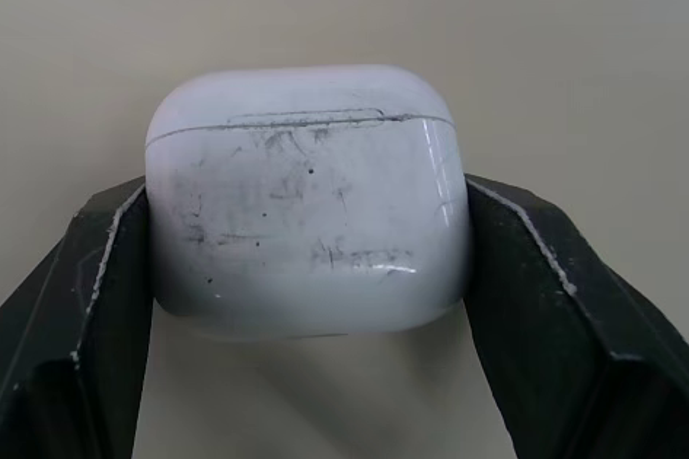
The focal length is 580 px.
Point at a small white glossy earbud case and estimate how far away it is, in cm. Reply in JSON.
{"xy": [306, 187], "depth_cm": 8.1}
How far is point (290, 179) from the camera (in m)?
0.081
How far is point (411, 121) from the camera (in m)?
0.082
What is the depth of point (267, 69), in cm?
9.4
